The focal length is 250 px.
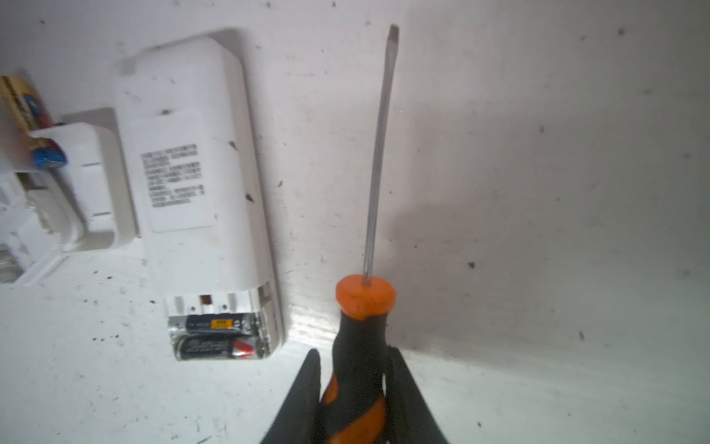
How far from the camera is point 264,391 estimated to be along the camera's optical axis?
12.5 centimetres

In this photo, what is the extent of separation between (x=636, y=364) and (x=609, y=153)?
7.8 centimetres

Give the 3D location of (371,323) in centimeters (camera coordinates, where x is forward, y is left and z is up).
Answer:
(7.7, -0.5, -3.0)

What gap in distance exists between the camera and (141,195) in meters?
0.103

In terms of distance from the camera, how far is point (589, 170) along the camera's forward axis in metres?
0.091

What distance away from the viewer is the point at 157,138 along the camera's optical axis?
3.84 inches

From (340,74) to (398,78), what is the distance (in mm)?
22

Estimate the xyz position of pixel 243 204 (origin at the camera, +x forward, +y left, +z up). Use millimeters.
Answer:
(98, 43, 5)

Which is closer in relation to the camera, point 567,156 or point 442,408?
point 567,156

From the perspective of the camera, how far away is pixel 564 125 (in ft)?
0.298

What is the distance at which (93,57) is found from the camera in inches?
4.54

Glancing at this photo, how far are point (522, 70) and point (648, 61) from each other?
39 millimetres

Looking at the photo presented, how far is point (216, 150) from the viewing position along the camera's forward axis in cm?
9.4

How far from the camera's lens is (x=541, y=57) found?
89 millimetres

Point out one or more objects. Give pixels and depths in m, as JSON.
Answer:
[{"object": "screwdriver", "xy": [365, 298], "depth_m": 0.077}]

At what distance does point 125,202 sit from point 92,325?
0.072 m

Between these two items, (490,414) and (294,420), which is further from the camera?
(490,414)
